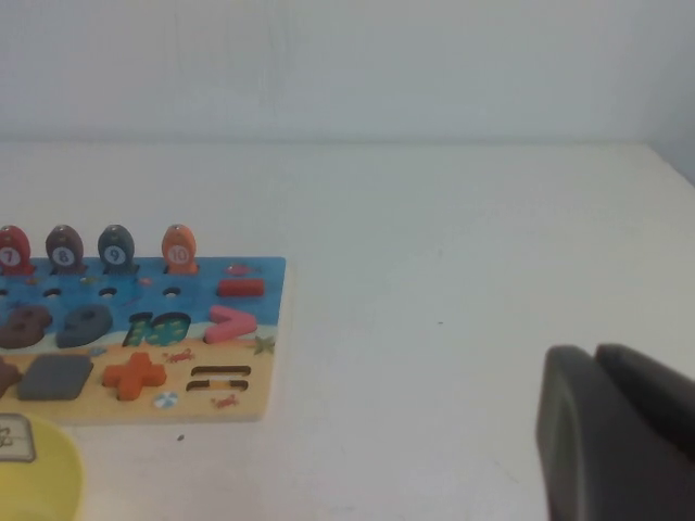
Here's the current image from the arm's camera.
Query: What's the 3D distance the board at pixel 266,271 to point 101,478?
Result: The actual distance between the board at pixel 266,271 and point 101,478 is close to 205 millimetres.
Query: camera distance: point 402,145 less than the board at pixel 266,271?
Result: No.
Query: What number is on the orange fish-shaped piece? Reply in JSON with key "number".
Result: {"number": 10}
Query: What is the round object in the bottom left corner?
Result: A yellow plate or shallow dish
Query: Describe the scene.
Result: A colorful wooden puzzle board with a sea and beach design sits on the left of a white table, holding number and symbol pieces. Below it, at the left edge, is a yellow round dish with a small greyish block on it. The rest of the table is mostly empty, and dark gripper fingers show at the lower right.
